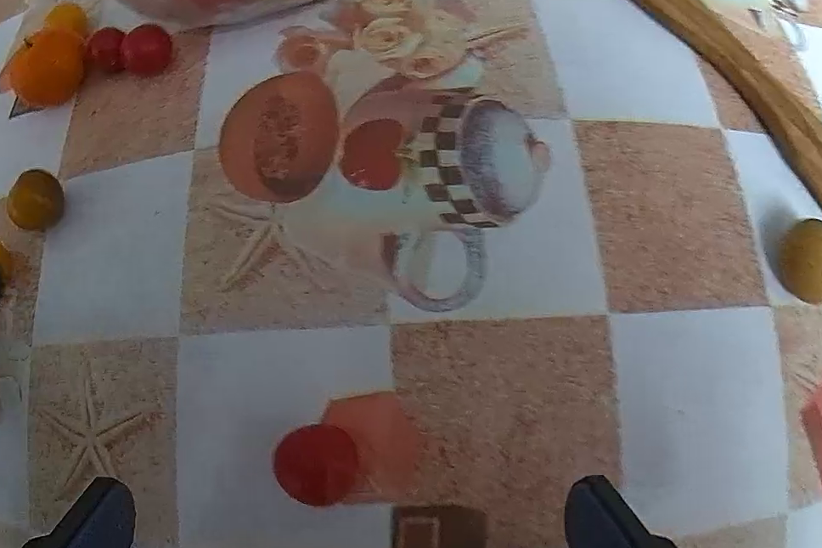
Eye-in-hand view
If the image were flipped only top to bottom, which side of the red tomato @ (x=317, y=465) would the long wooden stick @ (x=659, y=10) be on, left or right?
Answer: Right
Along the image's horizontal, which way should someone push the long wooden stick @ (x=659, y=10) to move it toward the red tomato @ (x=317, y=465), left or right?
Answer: Left
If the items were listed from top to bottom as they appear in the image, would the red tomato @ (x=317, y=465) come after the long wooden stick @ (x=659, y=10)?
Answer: Yes
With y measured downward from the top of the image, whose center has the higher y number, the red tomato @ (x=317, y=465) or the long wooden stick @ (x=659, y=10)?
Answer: The red tomato
